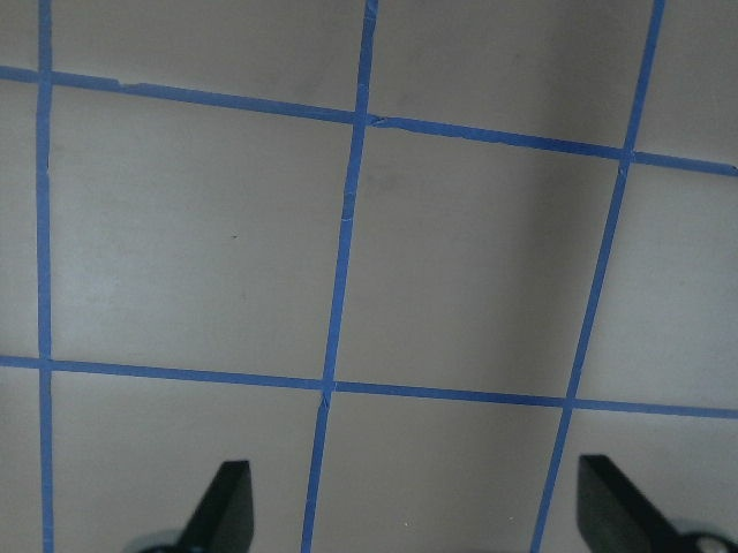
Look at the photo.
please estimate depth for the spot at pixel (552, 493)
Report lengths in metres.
0.550
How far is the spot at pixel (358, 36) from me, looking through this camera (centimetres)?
42.9
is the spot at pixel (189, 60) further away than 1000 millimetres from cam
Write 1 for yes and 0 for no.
0
